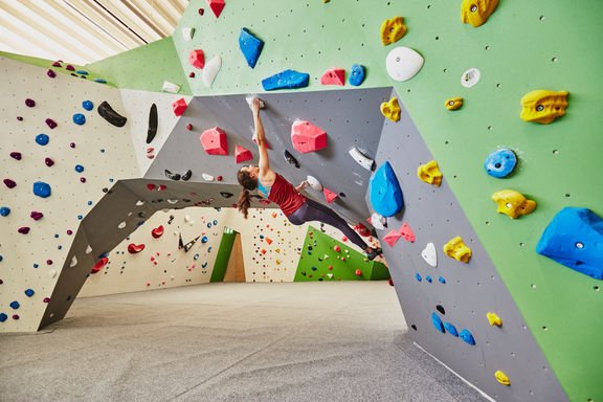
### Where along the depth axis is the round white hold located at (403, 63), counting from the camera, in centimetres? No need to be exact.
214 centimetres.

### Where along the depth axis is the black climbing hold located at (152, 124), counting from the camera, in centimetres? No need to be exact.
414 centimetres.

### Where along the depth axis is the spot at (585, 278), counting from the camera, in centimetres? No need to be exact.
165 centimetres.

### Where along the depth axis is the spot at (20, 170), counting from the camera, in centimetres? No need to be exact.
417 centimetres.

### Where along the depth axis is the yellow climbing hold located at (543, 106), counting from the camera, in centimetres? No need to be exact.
165 centimetres.

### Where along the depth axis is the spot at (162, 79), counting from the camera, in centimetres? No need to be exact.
392 centimetres.

